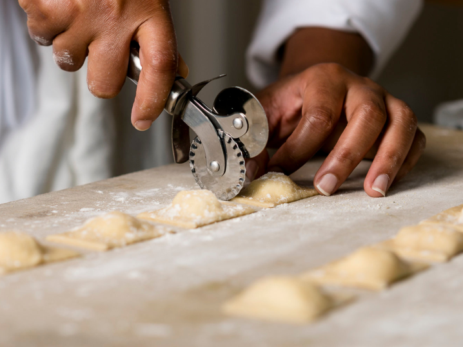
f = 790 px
depth of the flour dusted dough seen at (365,270)
(Unit: cm) Leave out the unit.
Answer:
37.9
depth from camera for the stainless steel cutter
(Unit: cm) Leave out the unit.
Answer:
50.5
The spot at pixel (16,264) vs the spot at pixel (23,71), which is nearer the lens?
Answer:
spot at pixel (16,264)
